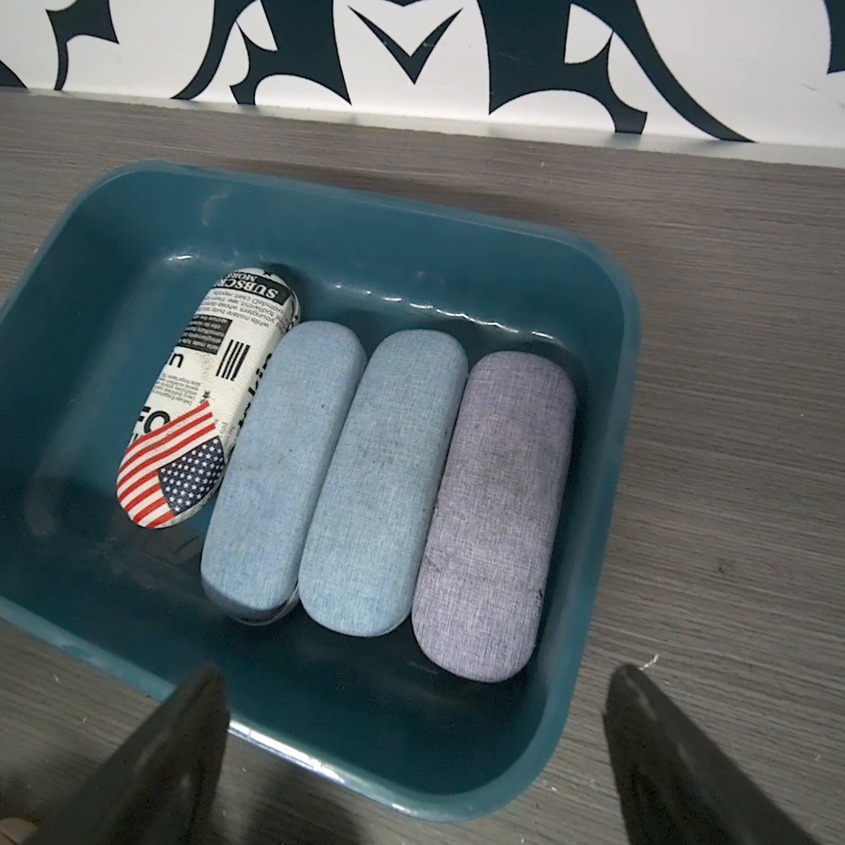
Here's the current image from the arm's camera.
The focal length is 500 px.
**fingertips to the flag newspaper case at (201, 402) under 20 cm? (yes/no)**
No

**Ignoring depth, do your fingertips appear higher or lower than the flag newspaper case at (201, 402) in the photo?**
Lower

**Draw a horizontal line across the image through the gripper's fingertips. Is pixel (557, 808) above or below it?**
Below

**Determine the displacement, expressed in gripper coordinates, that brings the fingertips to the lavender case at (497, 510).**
3.3 cm right, 6.0 cm down, 12.9 cm forward

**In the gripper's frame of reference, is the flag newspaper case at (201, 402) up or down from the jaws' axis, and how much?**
4.0 cm down

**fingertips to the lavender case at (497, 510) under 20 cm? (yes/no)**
Yes

